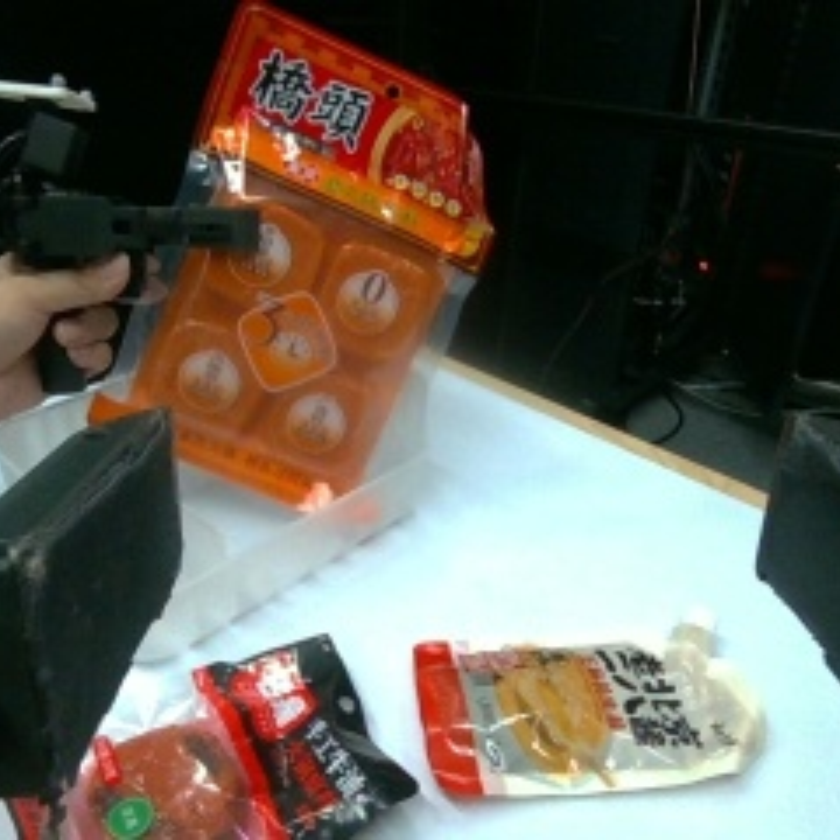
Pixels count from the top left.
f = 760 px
Hey, how wide's the packet at pixel (x=621, y=715)? Reply in plain English. About 73 mm.
Estimate the distance between the camera and the packet at pixel (x=621, y=715). Reply in plain English. Around 350 mm.
Okay, and how long is the packet at pixel (x=621, y=715)? Reply in plain English. Probably 160 mm.
